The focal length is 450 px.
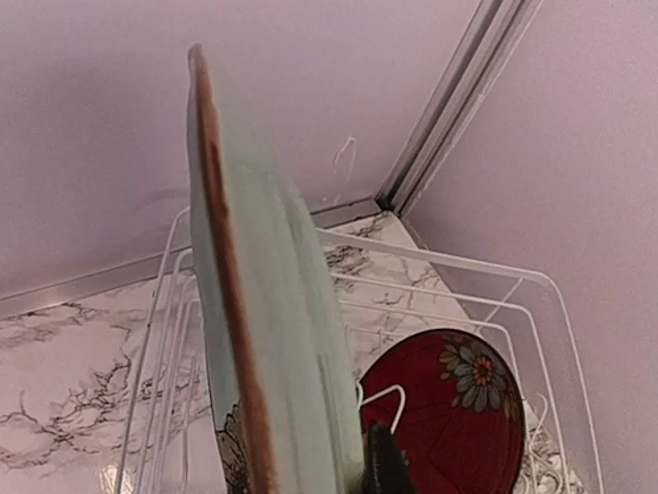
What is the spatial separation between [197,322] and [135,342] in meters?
0.055

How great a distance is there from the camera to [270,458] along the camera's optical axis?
63 millimetres

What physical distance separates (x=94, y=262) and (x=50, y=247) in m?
0.044

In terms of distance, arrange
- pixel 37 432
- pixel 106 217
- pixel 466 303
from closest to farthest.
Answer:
1. pixel 37 432
2. pixel 106 217
3. pixel 466 303

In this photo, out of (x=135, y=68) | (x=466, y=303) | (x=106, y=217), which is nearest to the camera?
(x=135, y=68)

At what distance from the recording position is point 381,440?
0.286 ft

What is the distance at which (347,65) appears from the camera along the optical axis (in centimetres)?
33.8

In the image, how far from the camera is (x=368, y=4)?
29.5 cm

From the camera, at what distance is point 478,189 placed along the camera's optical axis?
46.7 centimetres

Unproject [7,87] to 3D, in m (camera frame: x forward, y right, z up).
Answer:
(0.198, -0.179, 0.086)

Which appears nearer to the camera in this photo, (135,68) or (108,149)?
(135,68)

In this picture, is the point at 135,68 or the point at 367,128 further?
the point at 367,128

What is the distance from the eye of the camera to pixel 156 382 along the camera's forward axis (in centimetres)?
31.6

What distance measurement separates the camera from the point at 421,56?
373mm

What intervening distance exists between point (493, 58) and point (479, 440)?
33.3 cm

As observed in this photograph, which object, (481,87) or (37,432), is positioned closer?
(37,432)

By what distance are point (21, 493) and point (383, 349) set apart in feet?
1.049

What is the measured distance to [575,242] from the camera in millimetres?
384

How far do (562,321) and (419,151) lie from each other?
0.234 metres

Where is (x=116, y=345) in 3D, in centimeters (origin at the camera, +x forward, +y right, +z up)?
(32.6, -16.6, -7.9)

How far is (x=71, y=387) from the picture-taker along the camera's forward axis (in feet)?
0.962

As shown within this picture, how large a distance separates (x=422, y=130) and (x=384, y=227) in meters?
0.113

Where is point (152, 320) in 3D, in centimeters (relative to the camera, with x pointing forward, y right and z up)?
(35.0, -14.4, -6.1)
